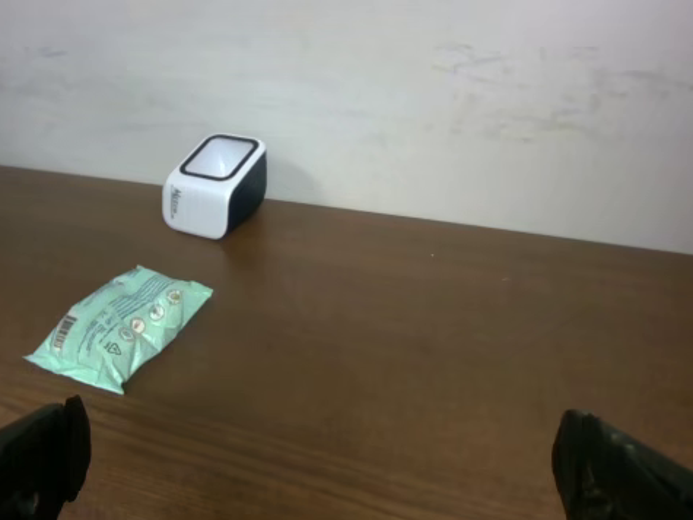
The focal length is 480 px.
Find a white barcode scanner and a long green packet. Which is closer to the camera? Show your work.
White barcode scanner: pixel (215, 187), depth ≈ 52.5 cm
Long green packet: pixel (114, 330), depth ≈ 33.4 cm
Compare the depths: 33.4 < 52.5
Answer: long green packet
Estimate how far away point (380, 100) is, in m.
0.56
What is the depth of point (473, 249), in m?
0.55
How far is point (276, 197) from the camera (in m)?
0.66
